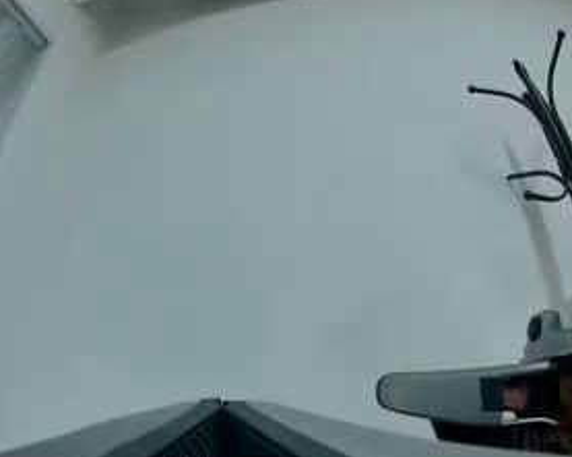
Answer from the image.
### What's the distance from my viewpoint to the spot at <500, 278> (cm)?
72.8 cm

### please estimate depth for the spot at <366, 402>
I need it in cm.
65.6 cm

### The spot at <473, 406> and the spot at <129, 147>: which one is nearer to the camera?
the spot at <473, 406>

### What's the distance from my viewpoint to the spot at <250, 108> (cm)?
108.4 cm

